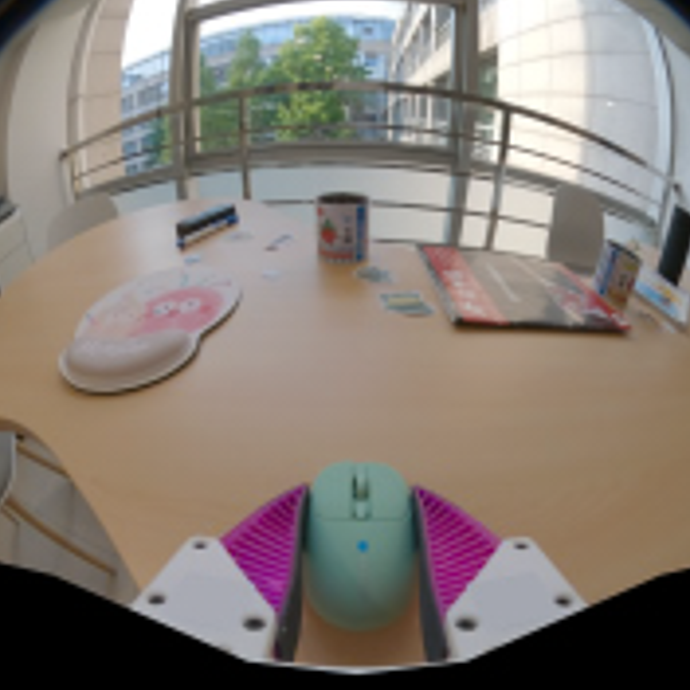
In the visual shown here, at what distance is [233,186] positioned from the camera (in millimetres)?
1670

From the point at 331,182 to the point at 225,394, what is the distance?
1.625m

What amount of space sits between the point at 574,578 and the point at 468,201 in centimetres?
182.9

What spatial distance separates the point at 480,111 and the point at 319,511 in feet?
6.061

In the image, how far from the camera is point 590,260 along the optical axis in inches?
50.02

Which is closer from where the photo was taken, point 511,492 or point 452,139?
point 511,492

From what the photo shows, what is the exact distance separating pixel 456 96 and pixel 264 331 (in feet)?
5.315

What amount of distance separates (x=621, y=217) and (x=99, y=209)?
282.0cm

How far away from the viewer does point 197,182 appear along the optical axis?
166.8 centimetres

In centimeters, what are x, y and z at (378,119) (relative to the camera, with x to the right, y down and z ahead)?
(15.4, -112.9, 143.4)

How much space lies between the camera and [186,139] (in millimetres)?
1492

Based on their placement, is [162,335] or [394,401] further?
[162,335]

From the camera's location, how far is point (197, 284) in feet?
1.336

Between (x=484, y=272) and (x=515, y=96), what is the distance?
161.9 cm

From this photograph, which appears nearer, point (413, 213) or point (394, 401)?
point (394, 401)

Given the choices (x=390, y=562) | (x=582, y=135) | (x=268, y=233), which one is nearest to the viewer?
(x=390, y=562)

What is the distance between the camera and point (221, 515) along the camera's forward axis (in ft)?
0.599

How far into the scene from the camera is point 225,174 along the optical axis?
163.4cm

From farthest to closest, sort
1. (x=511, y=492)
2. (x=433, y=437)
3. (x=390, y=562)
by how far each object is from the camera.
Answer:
(x=433, y=437) → (x=511, y=492) → (x=390, y=562)

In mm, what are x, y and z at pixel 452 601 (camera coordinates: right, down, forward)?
(28, 66, 67)

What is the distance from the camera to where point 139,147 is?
58.96 inches

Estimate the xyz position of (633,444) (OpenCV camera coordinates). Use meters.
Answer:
(0.256, 0.085, 0.212)

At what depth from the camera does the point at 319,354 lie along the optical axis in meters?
0.305
